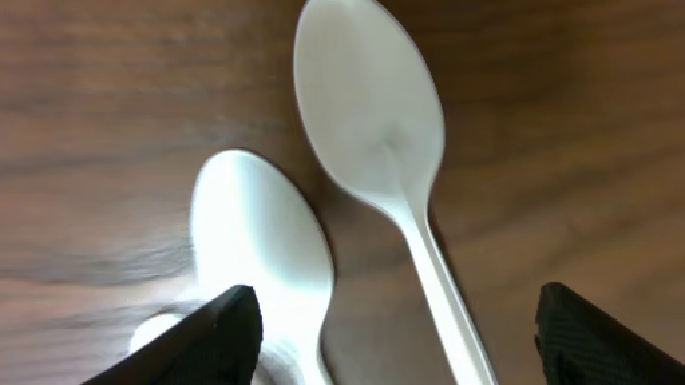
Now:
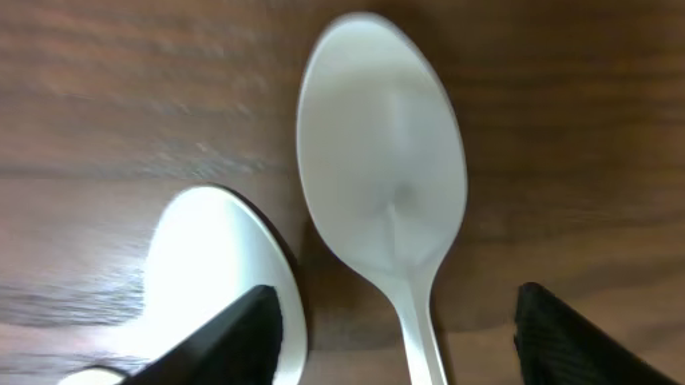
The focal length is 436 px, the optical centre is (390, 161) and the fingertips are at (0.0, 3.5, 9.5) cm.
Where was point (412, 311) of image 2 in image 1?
[414, 226]
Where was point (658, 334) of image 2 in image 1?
[628, 224]
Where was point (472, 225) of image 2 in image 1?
[453, 150]
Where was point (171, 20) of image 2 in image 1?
[177, 17]
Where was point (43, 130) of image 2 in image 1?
[89, 123]
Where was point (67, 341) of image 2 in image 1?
[137, 294]
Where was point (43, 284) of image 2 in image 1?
[110, 250]
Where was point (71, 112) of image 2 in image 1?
[108, 106]
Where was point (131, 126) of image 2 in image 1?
[159, 109]
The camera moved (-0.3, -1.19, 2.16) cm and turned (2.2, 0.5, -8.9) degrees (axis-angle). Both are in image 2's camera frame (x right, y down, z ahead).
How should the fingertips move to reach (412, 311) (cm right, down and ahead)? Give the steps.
Same point in image 1: (414, 226)
Lens distortion: small
With the camera's turn undone = (414, 226) rotated by (-2.2, -0.5, 8.9) degrees = (399, 246)
Parallax in y = 246 - 311 = -65 px
Pixels from centre = 246 - 161 = 85 px
Depth = (focal length × move down - pixels from centre × move ahead) / parallax = (436 × (-1.19) - 85 × 2.16) / (-65) = (-518.84 - 183.6) / (-65) = -702.44 / (-65) = 10.8 cm
Right of the camera = (x - centre x) × depth / focal length = (412 - 390) × 10.8 / 436 = 0.5 cm
Down from the camera = (y - centre y) × depth / focal length = (311 - 161) × 10.8 / 436 = 3.7 cm
Offset = (right, down, depth) - fingertips = (0.5, 3.7, 10.8) - (0.0, 3.5, 9.5) = (0.5, 0.2, 1.3) cm
If I closed now, would that point be between the fingertips? maybe
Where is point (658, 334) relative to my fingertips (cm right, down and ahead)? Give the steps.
Same point in image 1: (628, 224)
Lens distortion: small
With the camera's turn undone = (628, 224) rotated by (-2.2, -0.5, 8.9) degrees = (611, 277)
Parallax in y = 277 - 334 = -57 px
Pixels from centre = 277 - 161 = 116 px
Depth = (focal length × move down - pixels from centre × move ahead) / parallax = (436 × (-1.19) - 116 × 2.16) / (-57) = (-518.84 - 250.56) / (-57) = -769.4 / (-57) = 13.5 cm
Right of the camera ≈ 8.4 cm
Down from the camera ≈ 5.5 cm
Offset = (right, down, depth) - fingertips = (8.4, 5.5, 13.5) - (0.0, 3.5, 9.5) = (8.4, 2.0, 4.0) cm
If I closed now, would that point be between the fingertips? no
